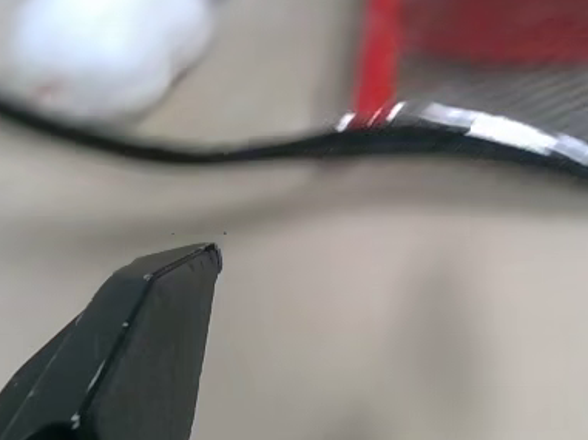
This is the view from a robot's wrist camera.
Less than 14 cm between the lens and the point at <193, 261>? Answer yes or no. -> Yes
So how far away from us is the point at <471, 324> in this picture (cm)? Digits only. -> 15.9
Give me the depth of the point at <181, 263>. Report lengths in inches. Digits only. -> 3.5
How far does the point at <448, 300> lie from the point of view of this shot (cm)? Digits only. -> 16.6
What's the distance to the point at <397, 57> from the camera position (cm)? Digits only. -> 21.6
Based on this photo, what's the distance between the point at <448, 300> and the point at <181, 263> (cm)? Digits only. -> 9.8
